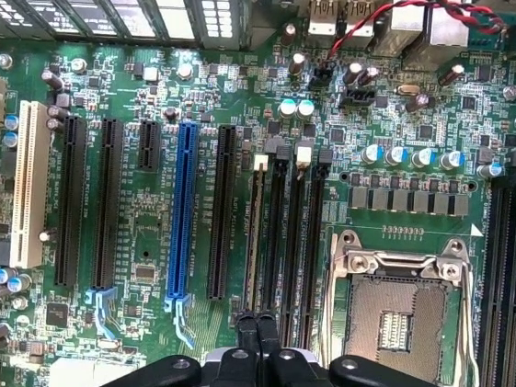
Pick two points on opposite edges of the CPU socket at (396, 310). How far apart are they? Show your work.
Physical size ~ 7.4 cm
Edge pixels: (324, 306), (471, 316)
Size in pixels = sqrt((471 - 324)**2 + (316 - 306)**2) = 147 px
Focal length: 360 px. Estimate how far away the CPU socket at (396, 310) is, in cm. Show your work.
Distance from the camera = focal length * physical size / size in pixels = 360 * 7.4 / 147 = 18.1 cm
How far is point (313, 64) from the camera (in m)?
0.189
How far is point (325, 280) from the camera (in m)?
0.190
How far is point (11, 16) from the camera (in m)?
0.174
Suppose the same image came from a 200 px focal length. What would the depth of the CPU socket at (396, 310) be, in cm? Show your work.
Distance from the camera = focal length * physical size / size in pixels = 200 * 7.4 / 147 = 10.1 cm
